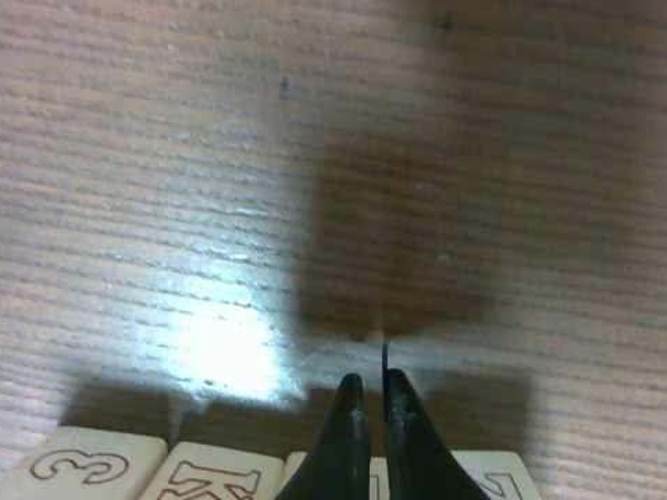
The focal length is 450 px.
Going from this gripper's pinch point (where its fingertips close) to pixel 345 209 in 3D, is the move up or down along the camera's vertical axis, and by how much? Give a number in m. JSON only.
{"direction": "up", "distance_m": 0.044}

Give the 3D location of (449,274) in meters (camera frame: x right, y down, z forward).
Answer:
(0.028, 0.006, 0.107)

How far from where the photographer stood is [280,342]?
0.113 metres

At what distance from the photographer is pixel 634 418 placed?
110mm

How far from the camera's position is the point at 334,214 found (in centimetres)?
10.6

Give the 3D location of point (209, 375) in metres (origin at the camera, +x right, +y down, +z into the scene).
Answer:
(-0.031, 0.032, 0.116)

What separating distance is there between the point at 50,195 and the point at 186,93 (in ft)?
0.134

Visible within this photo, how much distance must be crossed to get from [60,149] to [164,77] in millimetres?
30

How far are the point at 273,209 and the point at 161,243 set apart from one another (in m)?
0.028

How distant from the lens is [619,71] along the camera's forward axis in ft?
0.313

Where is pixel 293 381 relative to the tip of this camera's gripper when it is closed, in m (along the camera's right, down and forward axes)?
(-0.016, -0.001, 0.020)

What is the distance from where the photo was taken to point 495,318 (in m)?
0.108

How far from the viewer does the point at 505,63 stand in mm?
97

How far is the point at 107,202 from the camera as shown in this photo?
0.110 m

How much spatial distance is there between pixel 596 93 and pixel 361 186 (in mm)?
57

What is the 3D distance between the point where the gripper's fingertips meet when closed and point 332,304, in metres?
0.027

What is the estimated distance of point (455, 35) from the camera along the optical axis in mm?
97

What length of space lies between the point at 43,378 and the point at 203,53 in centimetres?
9.0

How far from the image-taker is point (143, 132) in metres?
0.106

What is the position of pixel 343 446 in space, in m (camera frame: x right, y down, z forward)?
(0.002, 0.029, 0.066)

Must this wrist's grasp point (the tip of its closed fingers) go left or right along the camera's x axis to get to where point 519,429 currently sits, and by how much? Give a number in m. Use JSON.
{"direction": "right", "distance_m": 0.041}

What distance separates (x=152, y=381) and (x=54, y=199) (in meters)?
0.050
